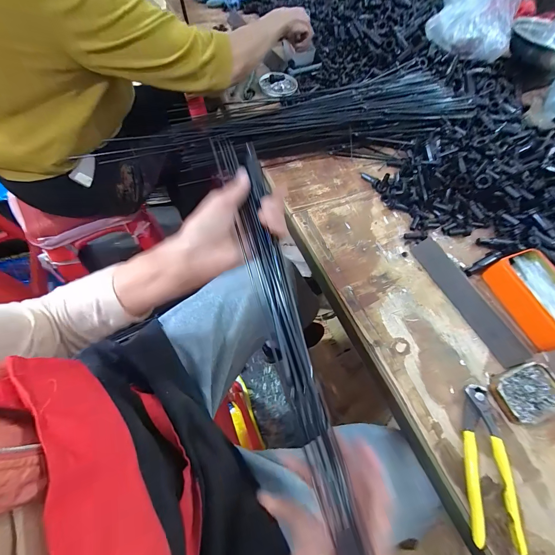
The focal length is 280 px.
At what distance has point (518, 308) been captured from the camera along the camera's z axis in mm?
426

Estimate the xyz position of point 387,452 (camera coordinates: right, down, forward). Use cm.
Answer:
(16.0, 25.5, 40.4)

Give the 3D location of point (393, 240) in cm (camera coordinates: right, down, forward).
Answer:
(20.4, -6.5, 48.7)

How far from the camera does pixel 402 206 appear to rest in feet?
1.688

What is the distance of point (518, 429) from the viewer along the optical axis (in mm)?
360

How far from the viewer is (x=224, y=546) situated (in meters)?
0.361

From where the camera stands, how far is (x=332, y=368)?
109.0cm

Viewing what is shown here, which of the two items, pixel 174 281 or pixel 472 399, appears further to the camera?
pixel 472 399

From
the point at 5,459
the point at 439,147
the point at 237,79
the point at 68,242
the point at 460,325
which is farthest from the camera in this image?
the point at 68,242

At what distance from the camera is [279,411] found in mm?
1008

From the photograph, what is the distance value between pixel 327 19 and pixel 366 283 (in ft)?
2.616

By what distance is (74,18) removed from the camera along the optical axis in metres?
0.421

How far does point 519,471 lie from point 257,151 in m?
0.612

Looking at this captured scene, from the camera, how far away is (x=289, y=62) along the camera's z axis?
0.686m

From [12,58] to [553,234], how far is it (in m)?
0.975

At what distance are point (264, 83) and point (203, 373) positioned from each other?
676 millimetres

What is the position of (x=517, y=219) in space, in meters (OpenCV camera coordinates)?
(0.428, -0.103, 0.494)

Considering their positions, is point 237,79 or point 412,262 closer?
point 412,262

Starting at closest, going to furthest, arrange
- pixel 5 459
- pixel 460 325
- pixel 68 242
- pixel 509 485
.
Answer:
pixel 5 459
pixel 509 485
pixel 460 325
pixel 68 242

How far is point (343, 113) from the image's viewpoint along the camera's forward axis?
559 mm

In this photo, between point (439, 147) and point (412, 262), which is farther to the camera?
point (439, 147)

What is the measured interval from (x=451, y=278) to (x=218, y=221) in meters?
0.402

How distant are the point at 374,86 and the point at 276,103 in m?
0.214
